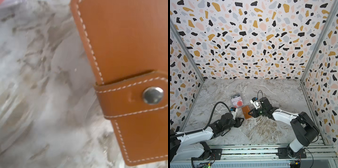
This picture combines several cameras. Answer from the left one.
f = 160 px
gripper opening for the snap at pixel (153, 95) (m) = 0.011
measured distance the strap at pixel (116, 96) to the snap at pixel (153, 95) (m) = 0.019
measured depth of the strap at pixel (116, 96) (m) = 0.085
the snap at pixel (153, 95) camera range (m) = 0.082
